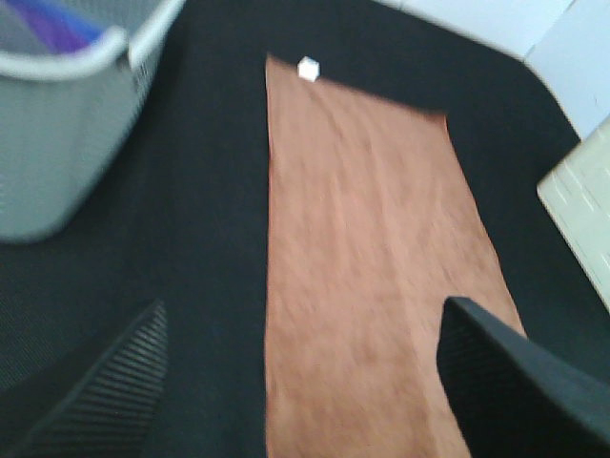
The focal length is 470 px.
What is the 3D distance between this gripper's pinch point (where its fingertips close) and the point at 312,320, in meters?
0.322

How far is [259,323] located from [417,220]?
0.897ft

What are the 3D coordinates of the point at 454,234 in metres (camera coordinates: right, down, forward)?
(0.194, 0.034, 0.608)

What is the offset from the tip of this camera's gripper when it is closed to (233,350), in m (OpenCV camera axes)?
(-0.057, 0.084, 0.261)

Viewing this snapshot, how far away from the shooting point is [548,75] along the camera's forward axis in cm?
108.9

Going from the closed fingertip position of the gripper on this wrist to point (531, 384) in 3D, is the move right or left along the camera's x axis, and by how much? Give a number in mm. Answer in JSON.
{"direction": "right", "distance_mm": 38}

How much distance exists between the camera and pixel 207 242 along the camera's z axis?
17.10 inches

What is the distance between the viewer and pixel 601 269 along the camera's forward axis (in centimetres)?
67.4

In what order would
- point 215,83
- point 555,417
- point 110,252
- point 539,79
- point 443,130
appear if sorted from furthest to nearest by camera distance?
point 539,79 → point 443,130 → point 215,83 → point 110,252 → point 555,417

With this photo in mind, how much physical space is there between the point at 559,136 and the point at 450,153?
0.373 meters

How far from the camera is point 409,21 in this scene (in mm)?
998

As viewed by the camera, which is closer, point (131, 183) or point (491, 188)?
point (131, 183)

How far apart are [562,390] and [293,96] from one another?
1.949ft

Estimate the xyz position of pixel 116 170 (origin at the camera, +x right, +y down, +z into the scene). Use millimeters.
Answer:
(-173, -35, 440)

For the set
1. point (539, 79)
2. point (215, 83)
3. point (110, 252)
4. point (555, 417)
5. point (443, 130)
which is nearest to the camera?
point (555, 417)

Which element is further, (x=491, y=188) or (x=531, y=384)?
(x=491, y=188)

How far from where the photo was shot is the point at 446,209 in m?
0.636

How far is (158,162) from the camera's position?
1.532 ft

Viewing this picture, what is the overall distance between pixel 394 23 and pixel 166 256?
0.748 m

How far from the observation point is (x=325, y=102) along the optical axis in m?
0.667

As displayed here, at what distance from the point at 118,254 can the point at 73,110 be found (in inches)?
5.86

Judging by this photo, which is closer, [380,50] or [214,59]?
[214,59]

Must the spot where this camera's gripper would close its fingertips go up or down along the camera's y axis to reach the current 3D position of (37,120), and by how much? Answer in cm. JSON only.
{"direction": "up", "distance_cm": 8.1}

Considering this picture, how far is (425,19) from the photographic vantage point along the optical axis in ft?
3.418

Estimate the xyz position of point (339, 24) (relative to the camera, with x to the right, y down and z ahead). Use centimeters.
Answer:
(6.5, -32.6, 83.8)

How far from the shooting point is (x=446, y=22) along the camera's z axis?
107.0cm
